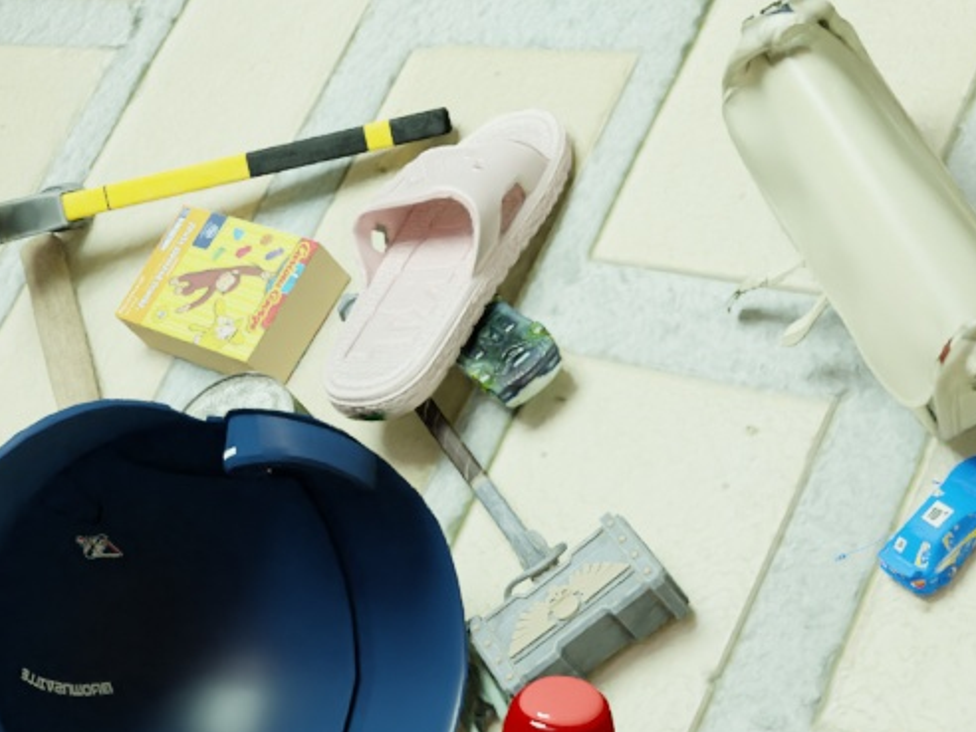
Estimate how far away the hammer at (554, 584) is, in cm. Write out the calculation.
Edges: (490, 303), (659, 631)
Physical size across the line of sight ~ 20.4 cm
Size in the image = sqrt((659 - 490)**2 + (631 - 303)**2) = 369 px
Focal length ~ 1820 px
Distance = focal length * physical size / size in the image = 1820 * 20.4 / 369 = 100.6 cm
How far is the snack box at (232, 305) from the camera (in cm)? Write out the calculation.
Edges: (144, 264), (320, 328)
Physical size across the line of sight ~ 12.0 cm
Size in the image = sqrt((320 - 144)**2 + (328 - 264)**2) = 187 px
Distance = focal length * physical size / size in the image = 1820 * 12.0 / 187 = 116.8 cm
